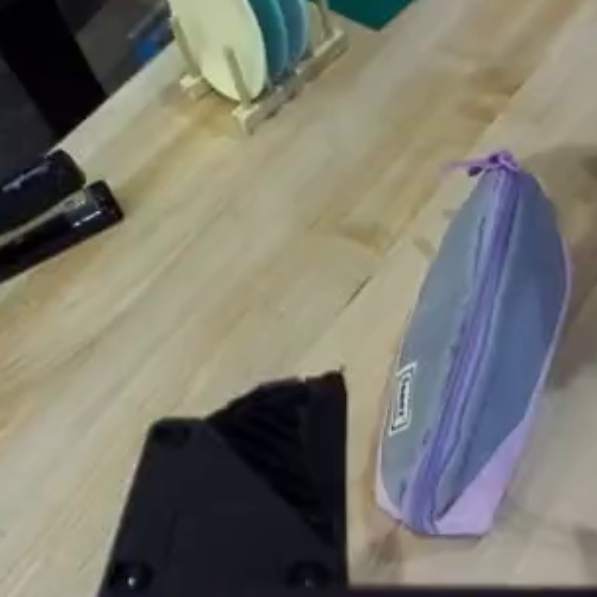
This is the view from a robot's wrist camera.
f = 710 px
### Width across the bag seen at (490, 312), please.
3.3 inches.

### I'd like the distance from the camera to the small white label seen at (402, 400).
15.5 inches.

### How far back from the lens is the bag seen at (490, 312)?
14.6 inches.

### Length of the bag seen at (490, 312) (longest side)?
8.6 inches.

